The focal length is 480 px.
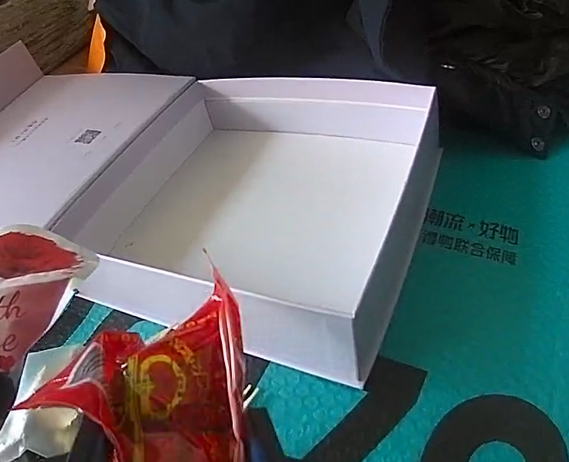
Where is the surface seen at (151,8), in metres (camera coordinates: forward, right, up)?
(0.390, -0.110, 0.207)

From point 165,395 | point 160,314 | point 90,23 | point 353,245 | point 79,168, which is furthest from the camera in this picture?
point 90,23

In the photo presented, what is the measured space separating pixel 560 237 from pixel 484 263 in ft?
0.220

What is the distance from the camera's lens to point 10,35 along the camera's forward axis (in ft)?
1.529

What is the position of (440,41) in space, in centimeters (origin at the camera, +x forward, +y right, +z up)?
(36.7, 13.8, 16.1)

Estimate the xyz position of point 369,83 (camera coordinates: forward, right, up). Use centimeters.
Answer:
(36.4, 7.2, 11.7)

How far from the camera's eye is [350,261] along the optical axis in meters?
0.309

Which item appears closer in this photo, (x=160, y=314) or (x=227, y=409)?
(x=227, y=409)

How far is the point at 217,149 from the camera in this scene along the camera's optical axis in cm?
43.6

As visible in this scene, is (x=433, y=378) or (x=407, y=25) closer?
(x=433, y=378)

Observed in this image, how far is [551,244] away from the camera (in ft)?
0.956

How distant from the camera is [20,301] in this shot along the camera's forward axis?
15.7 cm

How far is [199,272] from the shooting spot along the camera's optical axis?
324 millimetres

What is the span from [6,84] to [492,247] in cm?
51.5

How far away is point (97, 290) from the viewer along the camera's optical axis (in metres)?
0.311

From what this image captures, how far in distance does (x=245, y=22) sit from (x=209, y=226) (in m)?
0.172

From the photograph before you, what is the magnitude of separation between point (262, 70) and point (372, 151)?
0.119 meters

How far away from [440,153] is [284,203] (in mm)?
135

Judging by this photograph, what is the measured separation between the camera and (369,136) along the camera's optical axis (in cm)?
39.8

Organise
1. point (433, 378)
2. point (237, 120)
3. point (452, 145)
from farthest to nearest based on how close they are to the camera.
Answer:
point (237, 120) → point (452, 145) → point (433, 378)

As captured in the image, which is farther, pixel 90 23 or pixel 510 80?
pixel 90 23

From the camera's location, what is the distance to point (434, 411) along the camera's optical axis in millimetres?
228

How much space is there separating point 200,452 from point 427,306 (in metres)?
0.205
